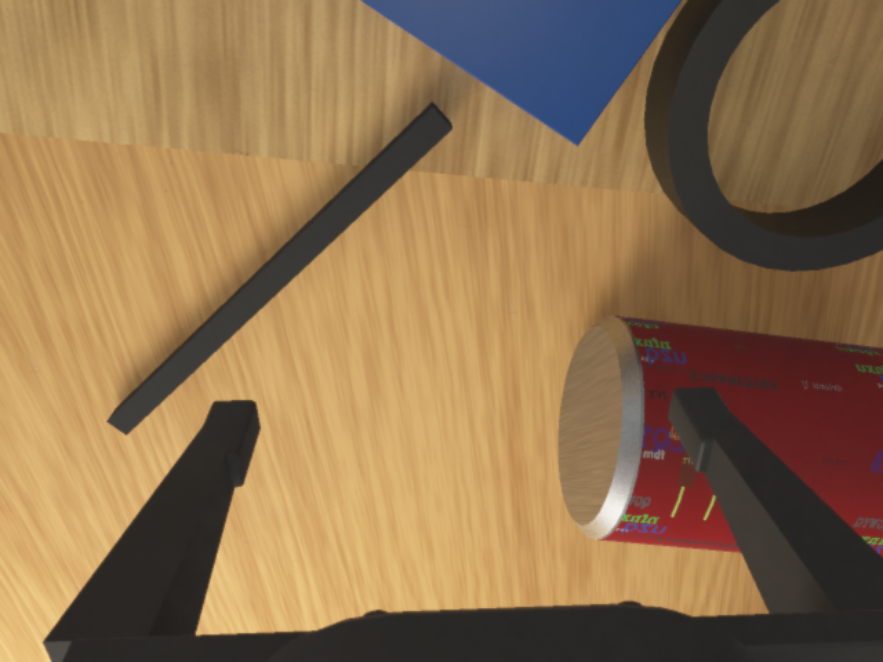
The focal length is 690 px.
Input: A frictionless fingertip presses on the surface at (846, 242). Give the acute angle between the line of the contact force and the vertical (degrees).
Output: 0 degrees
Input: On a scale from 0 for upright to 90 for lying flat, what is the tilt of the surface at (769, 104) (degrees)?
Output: 90 degrees
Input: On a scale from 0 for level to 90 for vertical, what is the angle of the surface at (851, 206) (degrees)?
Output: 90 degrees
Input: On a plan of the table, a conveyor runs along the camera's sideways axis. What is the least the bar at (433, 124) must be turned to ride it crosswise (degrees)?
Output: 50 degrees
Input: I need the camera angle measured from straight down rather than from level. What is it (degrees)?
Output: 28 degrees
